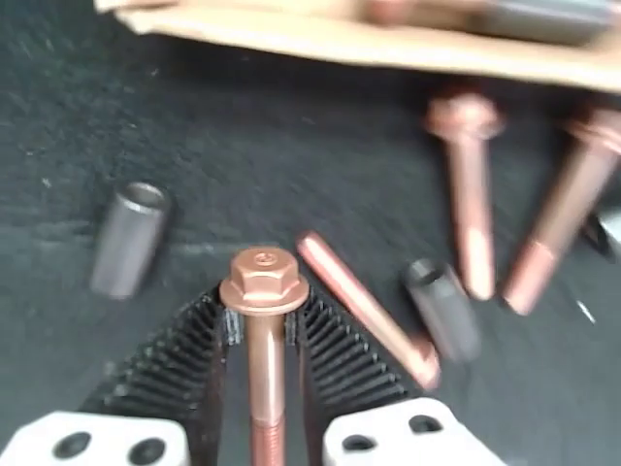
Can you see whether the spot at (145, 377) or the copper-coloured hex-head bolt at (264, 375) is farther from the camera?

The copper-coloured hex-head bolt at (264, 375).

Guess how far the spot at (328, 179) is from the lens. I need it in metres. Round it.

About 0.13 metres.

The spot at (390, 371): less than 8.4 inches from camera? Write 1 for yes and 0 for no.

1

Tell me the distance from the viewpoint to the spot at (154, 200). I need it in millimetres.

About 132 millimetres.

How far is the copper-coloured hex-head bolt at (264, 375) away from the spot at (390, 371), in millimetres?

About 47 millimetres.

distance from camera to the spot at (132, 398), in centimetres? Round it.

About 8 centimetres.

